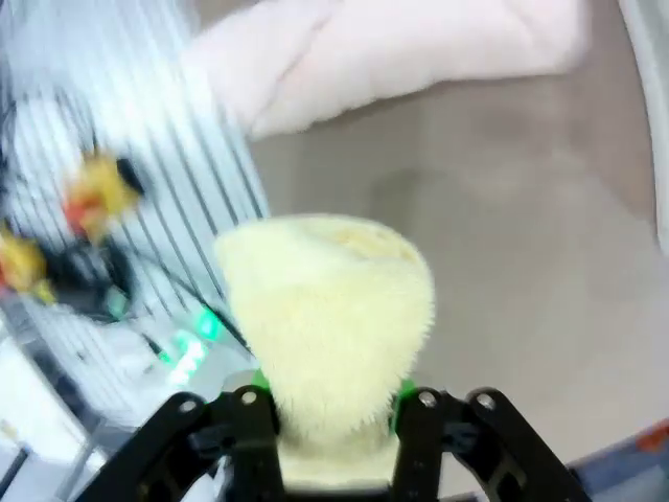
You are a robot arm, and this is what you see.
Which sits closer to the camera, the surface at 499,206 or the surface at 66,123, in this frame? The surface at 499,206 is closest.
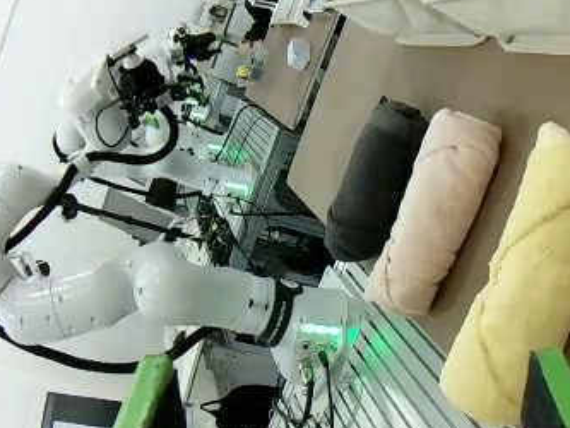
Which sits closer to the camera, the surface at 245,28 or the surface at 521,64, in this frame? The surface at 521,64 is closest.
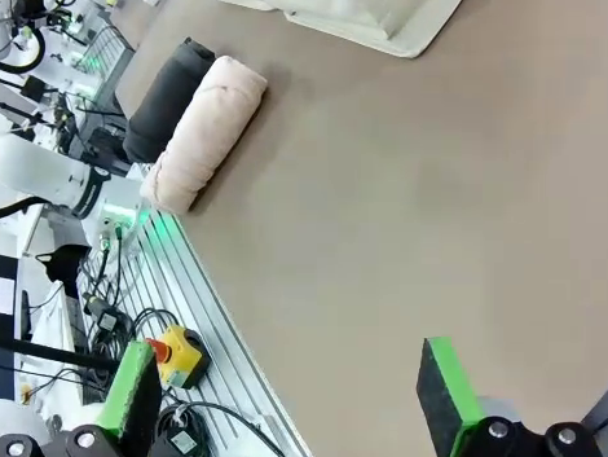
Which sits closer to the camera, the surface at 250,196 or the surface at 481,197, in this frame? The surface at 481,197 is closest.
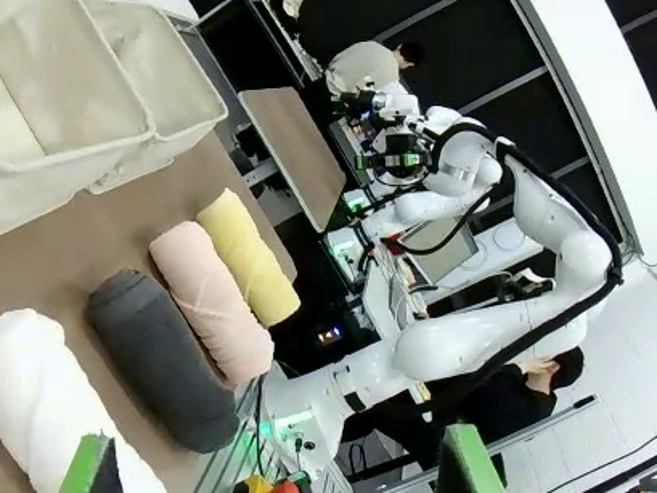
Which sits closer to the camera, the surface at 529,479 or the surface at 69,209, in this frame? The surface at 69,209 is closest.
